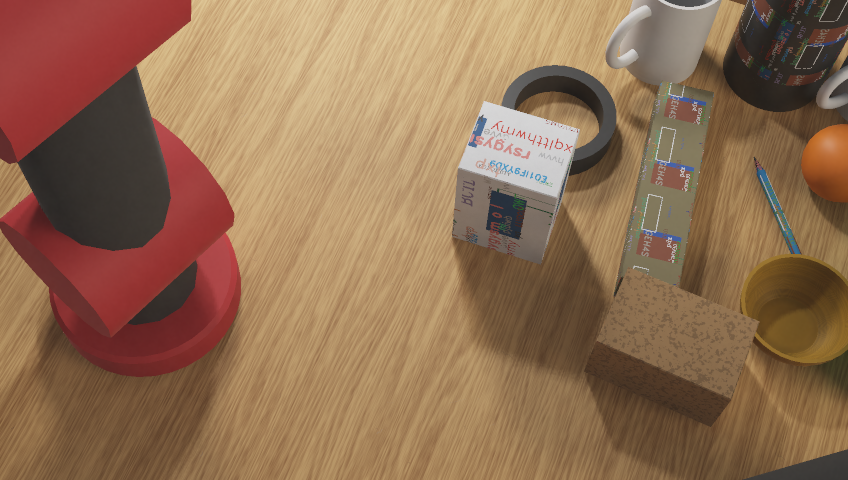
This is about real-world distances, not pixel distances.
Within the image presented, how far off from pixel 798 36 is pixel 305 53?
0.419m

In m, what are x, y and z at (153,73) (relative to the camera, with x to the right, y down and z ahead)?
(-0.238, -0.147, 1.014)

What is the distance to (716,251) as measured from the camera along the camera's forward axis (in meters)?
0.944

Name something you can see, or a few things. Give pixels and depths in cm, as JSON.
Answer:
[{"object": "box", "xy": [667, 184], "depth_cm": 93.0}]

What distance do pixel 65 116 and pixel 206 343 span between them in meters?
0.330

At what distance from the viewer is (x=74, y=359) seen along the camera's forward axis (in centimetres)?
89.0

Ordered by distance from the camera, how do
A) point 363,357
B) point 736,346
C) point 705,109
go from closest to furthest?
point 736,346
point 363,357
point 705,109

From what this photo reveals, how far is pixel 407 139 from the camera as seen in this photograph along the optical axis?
0.988 m

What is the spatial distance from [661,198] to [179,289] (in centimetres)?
38.5

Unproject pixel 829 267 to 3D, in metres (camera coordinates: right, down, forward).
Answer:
(0.315, 0.021, 0.896)

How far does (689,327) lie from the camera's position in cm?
84.5

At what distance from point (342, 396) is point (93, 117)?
0.340 metres

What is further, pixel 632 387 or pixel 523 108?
pixel 523 108

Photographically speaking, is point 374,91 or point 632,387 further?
point 374,91

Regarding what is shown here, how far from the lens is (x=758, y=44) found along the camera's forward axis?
3.126 ft

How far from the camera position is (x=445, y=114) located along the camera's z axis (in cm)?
100.1

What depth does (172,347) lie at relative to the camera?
858 mm

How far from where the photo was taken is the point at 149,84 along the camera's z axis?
1.009 meters
